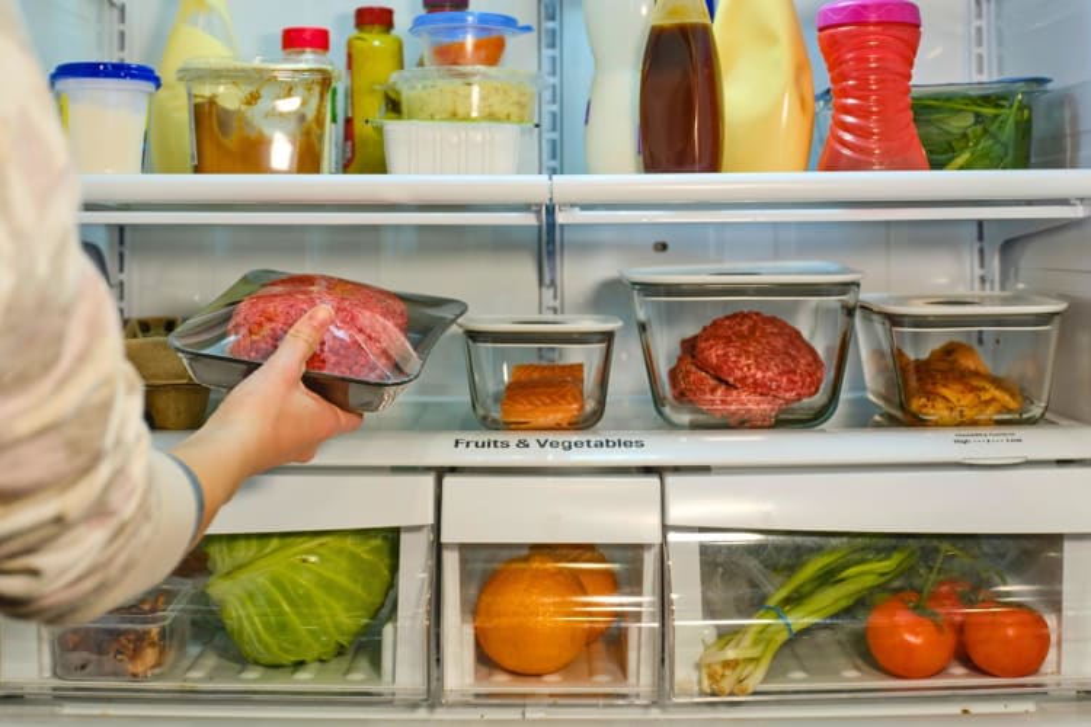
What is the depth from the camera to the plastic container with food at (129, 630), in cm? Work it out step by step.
Opposite edges: (53, 674), (185, 617)
Physical size parallel to the image plane ≈ 15.6 cm
Size in pixels = √((185 - 53)² + (674 - 617)²) = 144 px
Focal length ≈ 1250 px
Distance = focal length × physical size / size in pixels = 1250 × 15.6 / 144 = 135.4 cm
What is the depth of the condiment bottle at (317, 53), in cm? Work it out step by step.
Opposite edges: (301, 26), (334, 172)
Physical size parallel to the image plane ≈ 18.2 cm
Size in pixels = √((334 - 301)² + (172 - 26)²) = 150 px
Distance = focal length × physical size / size in pixels = 1250 × 18.2 / 150 = 151.7 cm
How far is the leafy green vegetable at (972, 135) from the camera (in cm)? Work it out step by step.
Opposite edges: (918, 133), (1030, 127)
Physical size parallel to the image plane ≈ 13.2 cm
Size in pixels = √((1030 - 918)² + (133 - 127)²) = 112 px
Distance = focal length × physical size / size in pixels = 1250 × 13.2 / 112 = 147.3 cm
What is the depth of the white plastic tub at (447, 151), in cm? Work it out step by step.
Opposite edges: (384, 147), (522, 147)
Physical size parallel to the image plane ≈ 15.1 cm
Size in pixels = 522 - 384 = 138 px
Distance = focal length × physical size / size in pixels = 1250 × 15.1 / 138 = 136.8 cm
